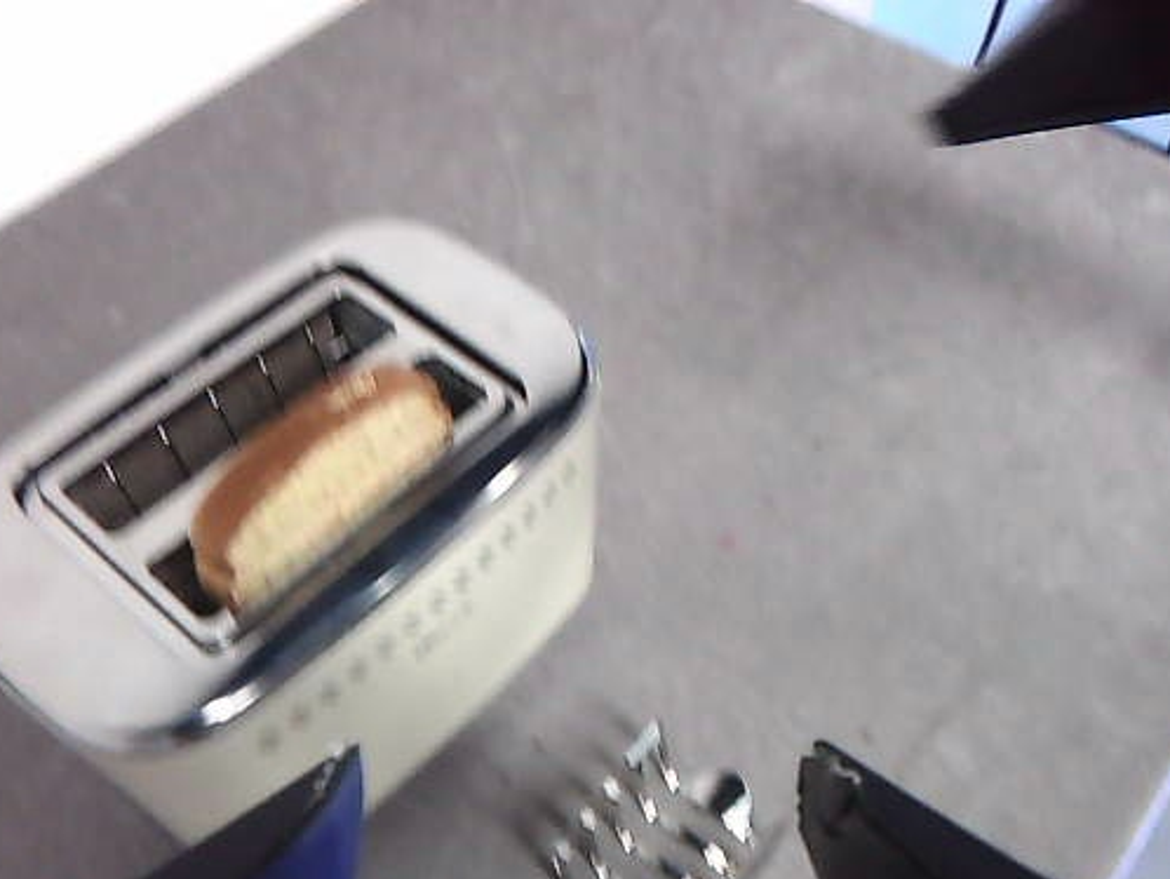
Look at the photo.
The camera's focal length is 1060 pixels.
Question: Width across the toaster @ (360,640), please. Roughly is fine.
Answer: Just about 25 centimeters.

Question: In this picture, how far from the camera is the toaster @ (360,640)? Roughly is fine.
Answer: That's 39 centimeters.

